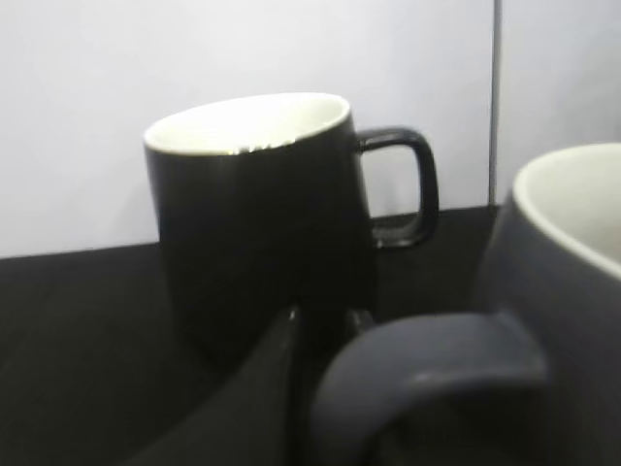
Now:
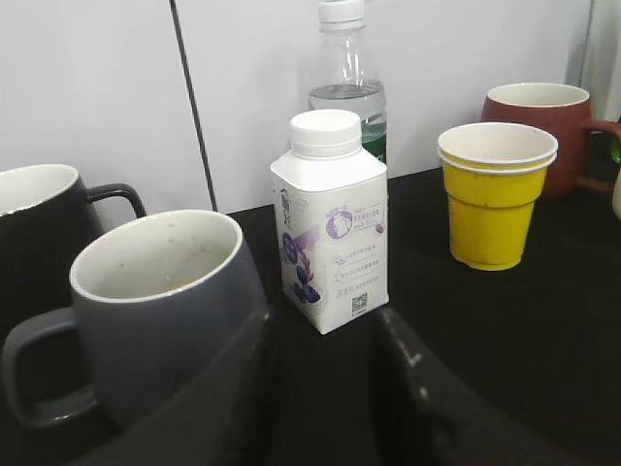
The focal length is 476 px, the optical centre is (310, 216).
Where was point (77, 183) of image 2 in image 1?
[348, 119]
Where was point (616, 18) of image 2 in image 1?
out of view
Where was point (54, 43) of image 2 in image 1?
out of view
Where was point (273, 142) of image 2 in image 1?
[609, 95]
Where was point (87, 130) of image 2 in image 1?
[338, 59]
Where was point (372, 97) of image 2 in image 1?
out of view
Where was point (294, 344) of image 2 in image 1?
out of view
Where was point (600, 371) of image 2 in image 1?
out of view
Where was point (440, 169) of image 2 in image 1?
out of view
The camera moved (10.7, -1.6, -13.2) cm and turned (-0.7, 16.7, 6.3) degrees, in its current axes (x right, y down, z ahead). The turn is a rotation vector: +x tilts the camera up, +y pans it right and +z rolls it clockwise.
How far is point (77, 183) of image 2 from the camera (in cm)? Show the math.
Match in image 1: (348, 119)
Lens distortion: small
Corrected for the turn = (348, 119) rotated by (0.7, -16.7, -6.3) degrees = (196, 115)
Parallax in x = 196 - 77 = 119 px
Pixels from centre = 196 - 310 = -114 px
Depth = (focal length * move right - pixels from centre * move ahead) / parallax = (476 * 10.7 - (-114) * (-13.2)) / 119 = (5093.2 - 1504.8) / 119 = 3588.4 / 119 = 30.2 cm
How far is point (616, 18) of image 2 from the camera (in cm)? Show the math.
Match in image 1: out of view, so can't triangulate
Estimated depth ~ 49.6 cm
